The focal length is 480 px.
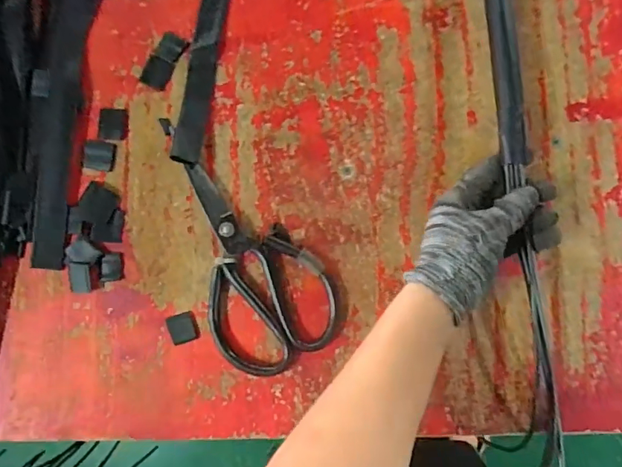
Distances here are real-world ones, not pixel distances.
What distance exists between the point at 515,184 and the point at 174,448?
96.6 centimetres

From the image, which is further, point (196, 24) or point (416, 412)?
point (196, 24)

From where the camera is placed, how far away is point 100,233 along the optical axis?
43.7cm

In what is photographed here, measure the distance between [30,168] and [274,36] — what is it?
25.5 cm

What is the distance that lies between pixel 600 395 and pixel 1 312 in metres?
0.53

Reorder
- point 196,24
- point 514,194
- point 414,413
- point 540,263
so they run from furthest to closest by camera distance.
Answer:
1. point 196,24
2. point 540,263
3. point 514,194
4. point 414,413

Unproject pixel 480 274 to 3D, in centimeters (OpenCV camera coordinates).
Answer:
(11.8, 2.9, 33.4)

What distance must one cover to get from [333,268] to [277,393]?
119mm

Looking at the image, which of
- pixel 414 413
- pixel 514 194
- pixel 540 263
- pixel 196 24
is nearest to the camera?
pixel 414 413

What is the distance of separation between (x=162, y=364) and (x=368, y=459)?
219 mm

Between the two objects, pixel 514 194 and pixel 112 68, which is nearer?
pixel 514 194

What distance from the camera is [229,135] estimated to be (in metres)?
0.43

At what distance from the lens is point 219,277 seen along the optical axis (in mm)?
419

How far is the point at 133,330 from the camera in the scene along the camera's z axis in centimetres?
43.1

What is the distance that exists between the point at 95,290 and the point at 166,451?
74.4 cm

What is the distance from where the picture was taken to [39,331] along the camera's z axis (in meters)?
0.44

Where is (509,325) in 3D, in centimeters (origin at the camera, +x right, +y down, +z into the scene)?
(16.6, 7.7, 40.1)

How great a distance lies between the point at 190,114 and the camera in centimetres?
42.9

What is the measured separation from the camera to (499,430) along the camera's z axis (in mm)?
399

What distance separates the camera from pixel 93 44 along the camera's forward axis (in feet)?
1.48

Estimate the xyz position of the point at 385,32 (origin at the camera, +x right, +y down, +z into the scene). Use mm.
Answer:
(67, -180, 427)

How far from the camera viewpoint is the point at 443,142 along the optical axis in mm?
416

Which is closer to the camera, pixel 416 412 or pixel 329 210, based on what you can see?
pixel 416 412
